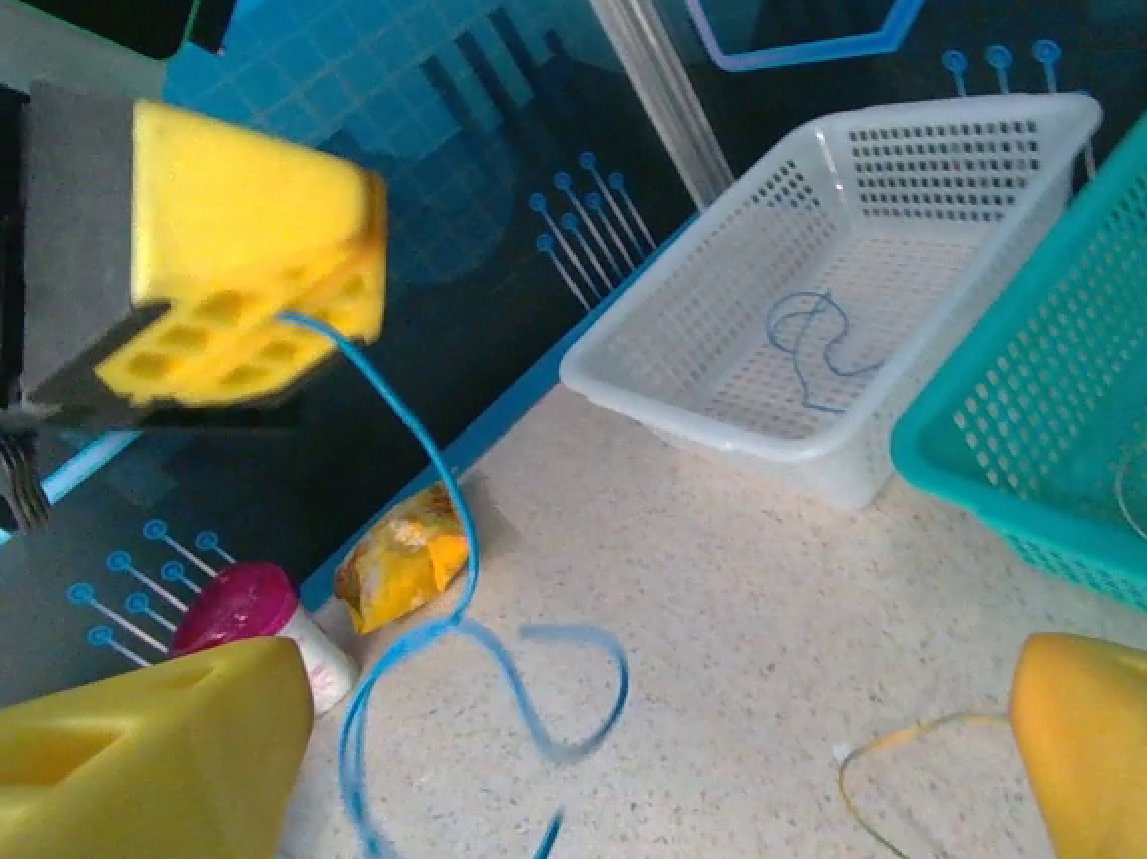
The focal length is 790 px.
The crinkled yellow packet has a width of 109mm.
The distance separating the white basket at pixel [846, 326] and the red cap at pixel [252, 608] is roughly 479mm.
